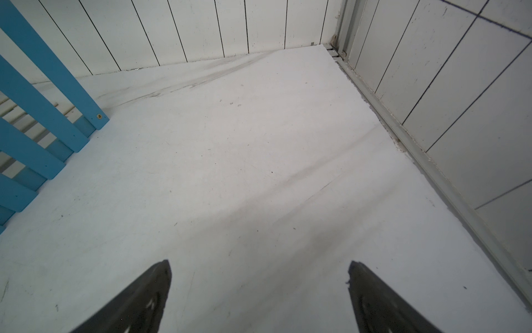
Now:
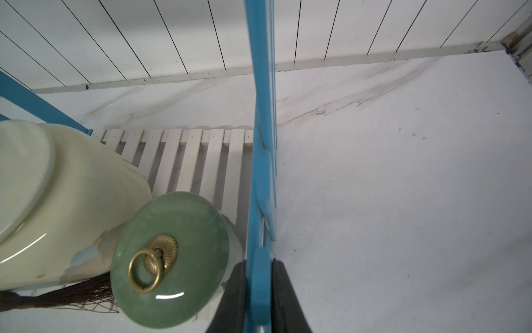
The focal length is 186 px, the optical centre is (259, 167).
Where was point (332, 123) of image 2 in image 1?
[162, 102]
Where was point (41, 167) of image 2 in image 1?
out of view
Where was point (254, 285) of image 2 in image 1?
moved
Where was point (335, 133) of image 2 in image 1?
[160, 109]
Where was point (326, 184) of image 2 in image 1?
[130, 149]
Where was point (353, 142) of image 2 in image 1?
[174, 114]
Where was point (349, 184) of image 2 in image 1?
[153, 147]
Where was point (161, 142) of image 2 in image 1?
out of view
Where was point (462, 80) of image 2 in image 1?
[286, 65]
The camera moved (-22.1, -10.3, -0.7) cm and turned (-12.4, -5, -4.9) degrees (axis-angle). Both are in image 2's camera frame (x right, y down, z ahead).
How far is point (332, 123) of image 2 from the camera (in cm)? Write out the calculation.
Match in image 1: (162, 102)
Lens distortion: small
Without the rotation = (162, 102) rotated by (12.4, 5, 4.9) degrees = (180, 48)
Disparity in x = 180 - 332 = -152 px
Pixels from centre = 180 - 259 = -79 px
Depth = (focal length * move right - pixels from centre * move ahead) / disparity = (186 * (-22.1) - (-79) * (-0.7)) / (-152) = (-4110.6 - 55.3) / (-152) = -4165.9 / (-152) = 27.4 cm
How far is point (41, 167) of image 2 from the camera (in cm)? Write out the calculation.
Match in image 1: out of view, so can't triangulate
Depth by eye ~ 12.0 cm
